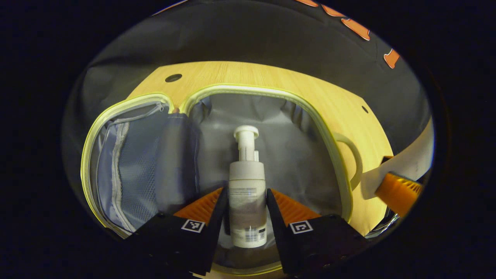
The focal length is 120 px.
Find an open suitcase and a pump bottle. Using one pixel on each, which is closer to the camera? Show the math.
Open suitcase: pixel (271, 91), depth ≈ 18.7 cm
Pump bottle: pixel (247, 193), depth ≈ 11.7 cm
Compare the depths: 11.7 < 18.7
Closer: pump bottle
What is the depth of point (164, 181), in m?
0.096
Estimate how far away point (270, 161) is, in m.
0.190
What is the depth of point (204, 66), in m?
0.328
